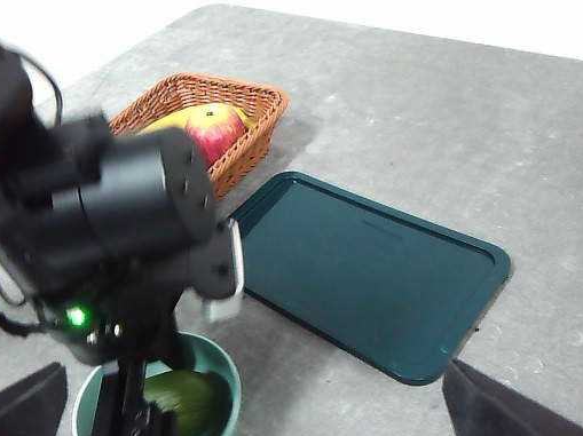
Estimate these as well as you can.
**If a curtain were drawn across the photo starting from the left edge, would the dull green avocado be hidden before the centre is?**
yes

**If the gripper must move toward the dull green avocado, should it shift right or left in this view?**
left

